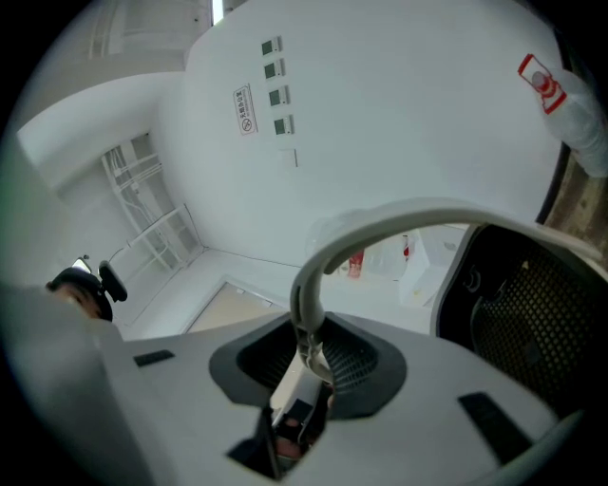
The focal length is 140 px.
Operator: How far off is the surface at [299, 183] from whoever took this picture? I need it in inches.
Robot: 26.7 in
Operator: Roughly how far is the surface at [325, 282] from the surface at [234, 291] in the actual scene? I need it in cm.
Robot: 86.9 cm
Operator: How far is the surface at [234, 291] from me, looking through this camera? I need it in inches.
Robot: 48.9 in
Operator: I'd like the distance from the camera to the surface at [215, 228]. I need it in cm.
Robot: 130.1 cm
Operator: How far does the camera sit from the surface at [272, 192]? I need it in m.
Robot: 0.771 m
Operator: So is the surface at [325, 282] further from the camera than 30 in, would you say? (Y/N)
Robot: Y
